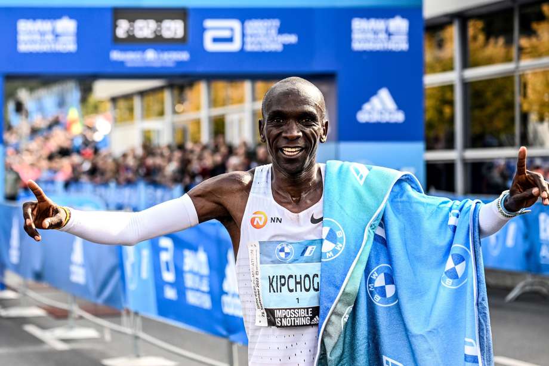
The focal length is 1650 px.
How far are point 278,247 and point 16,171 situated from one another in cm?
3742

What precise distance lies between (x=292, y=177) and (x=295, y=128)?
252 millimetres

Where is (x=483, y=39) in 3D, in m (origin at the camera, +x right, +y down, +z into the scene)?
(3.95, -2.73, 31.22)

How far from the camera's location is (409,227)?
19.6 ft

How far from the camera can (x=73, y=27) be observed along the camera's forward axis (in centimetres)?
2596

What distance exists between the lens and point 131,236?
6.24 metres

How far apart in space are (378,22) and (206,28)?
2.78 meters

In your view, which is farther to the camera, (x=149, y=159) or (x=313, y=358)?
(x=149, y=159)

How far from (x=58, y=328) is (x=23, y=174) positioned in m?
22.4

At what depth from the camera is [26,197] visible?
25.4 metres

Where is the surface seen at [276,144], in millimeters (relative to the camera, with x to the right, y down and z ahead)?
(7, -136, 5868)

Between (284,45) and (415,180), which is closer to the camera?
(415,180)

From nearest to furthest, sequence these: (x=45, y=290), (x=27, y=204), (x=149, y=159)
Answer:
(x=27, y=204) → (x=45, y=290) → (x=149, y=159)

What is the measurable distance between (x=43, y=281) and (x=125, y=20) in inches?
292

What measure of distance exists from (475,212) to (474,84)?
26515 millimetres

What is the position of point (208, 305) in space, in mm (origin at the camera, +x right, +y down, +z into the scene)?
(-541, 1009, 13517)

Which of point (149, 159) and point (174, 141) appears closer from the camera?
point (149, 159)

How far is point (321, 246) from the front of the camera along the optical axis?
19.5 feet

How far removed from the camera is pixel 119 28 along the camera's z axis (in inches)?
1031

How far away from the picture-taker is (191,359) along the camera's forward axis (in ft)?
48.9

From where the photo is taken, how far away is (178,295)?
14295 mm

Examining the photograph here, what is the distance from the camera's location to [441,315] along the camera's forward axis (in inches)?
230

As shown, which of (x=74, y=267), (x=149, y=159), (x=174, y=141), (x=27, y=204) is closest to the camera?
(x=27, y=204)
